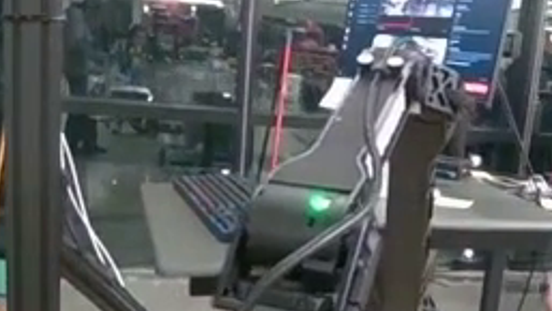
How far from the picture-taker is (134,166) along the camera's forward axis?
3.814 metres

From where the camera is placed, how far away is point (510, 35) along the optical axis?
47.82 inches

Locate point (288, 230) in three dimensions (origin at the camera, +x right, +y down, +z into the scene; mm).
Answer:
(9, 43, 399)

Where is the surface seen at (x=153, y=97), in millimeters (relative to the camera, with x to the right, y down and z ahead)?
(-605, -288, 3796)

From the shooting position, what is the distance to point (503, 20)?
1208 millimetres

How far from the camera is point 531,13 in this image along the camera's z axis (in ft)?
12.860

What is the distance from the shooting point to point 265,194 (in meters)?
0.425

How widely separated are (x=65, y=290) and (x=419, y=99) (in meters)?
0.362

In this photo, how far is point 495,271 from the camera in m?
2.770

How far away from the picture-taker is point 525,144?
13.073 ft

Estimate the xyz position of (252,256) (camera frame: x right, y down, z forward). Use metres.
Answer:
(-0.012, 0.059, 0.407)

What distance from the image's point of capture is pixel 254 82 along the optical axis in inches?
149.61

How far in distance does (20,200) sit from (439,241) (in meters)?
0.783

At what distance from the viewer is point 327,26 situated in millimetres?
3837

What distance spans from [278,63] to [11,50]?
3277 mm
